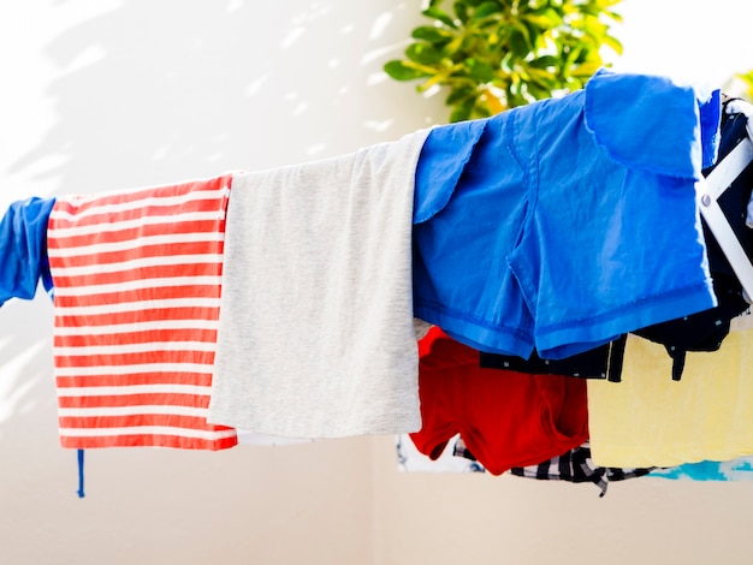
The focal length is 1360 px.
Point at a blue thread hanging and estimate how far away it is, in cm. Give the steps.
Position in the image: (81, 474)
Endpoints: (81, 450), (81, 498)
Span in pixels = 498 - 450 = 48 px
True span ≈ 5.7 cm
Distance = focal length · true span / span in pixels = 1360 · 5.7 / 48 = 161.5 cm
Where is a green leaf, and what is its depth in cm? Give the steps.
Position in the image: (403, 71)
Endpoints: (384, 66), (430, 75)
Span in pixels = √((430 - 384)² + (75 - 66)²) = 47 px
True span ≈ 7.7 cm
Distance = focal length · true span / span in pixels = 1360 · 7.7 / 47 = 222.8 cm
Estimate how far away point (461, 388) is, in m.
1.628
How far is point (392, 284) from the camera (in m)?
1.339
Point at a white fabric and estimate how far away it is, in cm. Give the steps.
Position in the image: (321, 298)
Endpoints: (300, 435), (343, 156)
Span in pixels = √((343 - 300)² + (435 - 156)²) = 282 px
True span ≈ 29.4 cm
Distance = focal length · true span / span in pixels = 1360 · 29.4 / 282 = 141.8 cm
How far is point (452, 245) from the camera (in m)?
1.343
